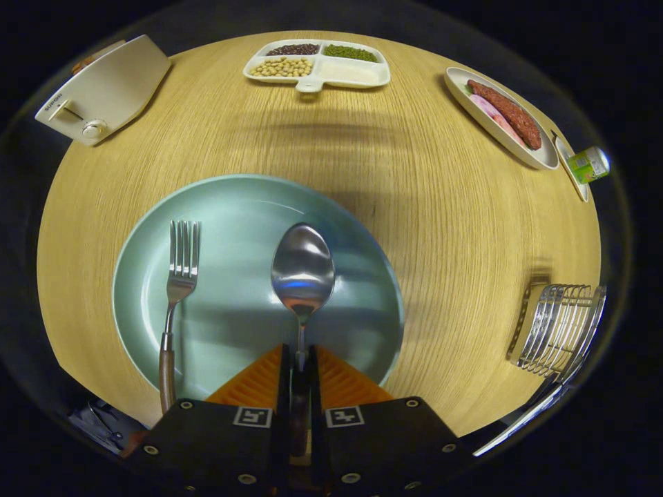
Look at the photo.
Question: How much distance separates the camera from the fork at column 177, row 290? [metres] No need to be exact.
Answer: 0.14 metres.

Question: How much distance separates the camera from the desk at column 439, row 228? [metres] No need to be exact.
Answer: 0.17 metres.

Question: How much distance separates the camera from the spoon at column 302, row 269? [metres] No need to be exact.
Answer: 0.14 metres.

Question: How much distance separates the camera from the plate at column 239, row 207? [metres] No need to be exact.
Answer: 0.15 metres.

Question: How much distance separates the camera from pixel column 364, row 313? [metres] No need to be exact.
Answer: 0.15 metres.

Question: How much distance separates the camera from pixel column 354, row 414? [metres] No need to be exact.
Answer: 0.06 metres.

